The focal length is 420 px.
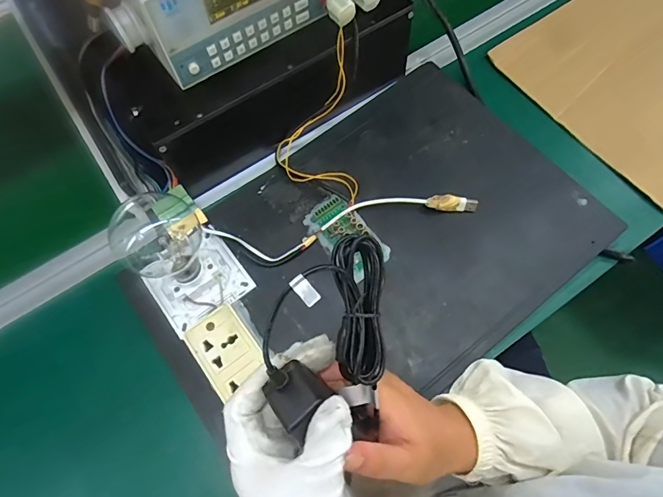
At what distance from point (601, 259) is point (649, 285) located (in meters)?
0.98

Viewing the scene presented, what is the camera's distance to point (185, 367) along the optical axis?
40.5cm

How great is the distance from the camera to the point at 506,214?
443 mm

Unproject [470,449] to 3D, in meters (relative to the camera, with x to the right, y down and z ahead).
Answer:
(0.102, 0.148, 0.312)

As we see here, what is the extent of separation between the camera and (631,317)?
1197mm

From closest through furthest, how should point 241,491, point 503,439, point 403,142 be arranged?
point 241,491 → point 503,439 → point 403,142

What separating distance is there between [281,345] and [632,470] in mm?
281

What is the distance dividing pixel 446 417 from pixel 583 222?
0.25 metres

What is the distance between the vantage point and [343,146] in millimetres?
498

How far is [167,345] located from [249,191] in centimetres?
18.2

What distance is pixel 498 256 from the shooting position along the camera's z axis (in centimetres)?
42.9

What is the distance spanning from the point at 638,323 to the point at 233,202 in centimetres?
123.4

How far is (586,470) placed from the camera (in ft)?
0.98

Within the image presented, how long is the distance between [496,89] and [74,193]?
52.3cm

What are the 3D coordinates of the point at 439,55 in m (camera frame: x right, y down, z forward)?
(0.134, -0.242, 0.530)

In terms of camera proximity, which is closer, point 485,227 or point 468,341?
point 468,341

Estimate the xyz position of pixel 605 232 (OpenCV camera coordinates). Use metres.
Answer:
(0.274, -0.016, 0.424)

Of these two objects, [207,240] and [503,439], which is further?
[207,240]

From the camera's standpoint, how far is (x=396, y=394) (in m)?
0.29

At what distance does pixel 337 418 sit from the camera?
22.6 cm

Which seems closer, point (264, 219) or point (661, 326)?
point (264, 219)

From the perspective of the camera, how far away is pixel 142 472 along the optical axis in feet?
1.33

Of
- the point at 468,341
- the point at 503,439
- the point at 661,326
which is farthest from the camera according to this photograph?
the point at 661,326
